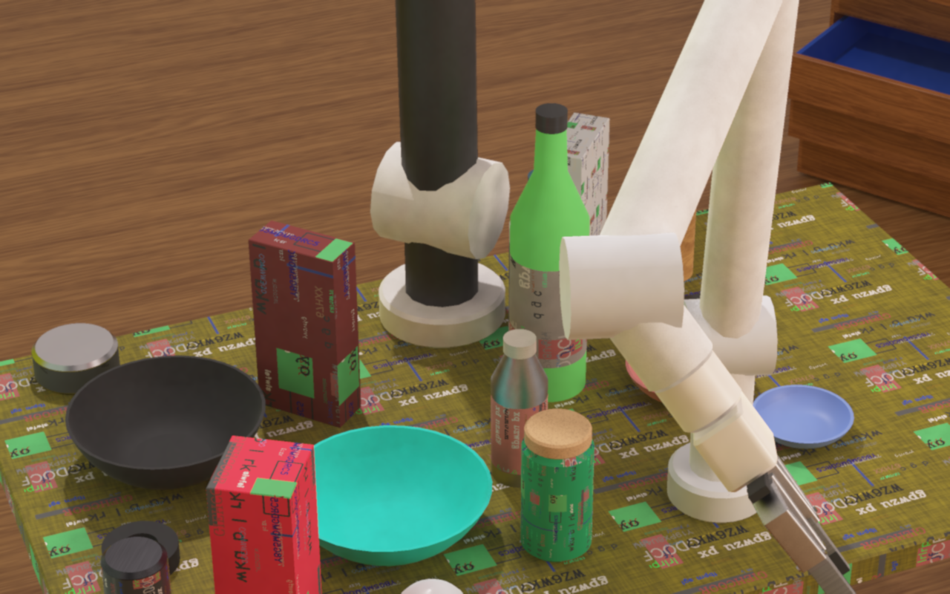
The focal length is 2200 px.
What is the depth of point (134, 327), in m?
3.427
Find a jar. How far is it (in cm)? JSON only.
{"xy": [557, 485], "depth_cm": 189.7}
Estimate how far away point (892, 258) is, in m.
2.391
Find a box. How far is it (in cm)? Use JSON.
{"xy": [306, 322], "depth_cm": 207.7}
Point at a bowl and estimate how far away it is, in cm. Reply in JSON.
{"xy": [396, 493], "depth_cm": 202.6}
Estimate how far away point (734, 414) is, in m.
1.470
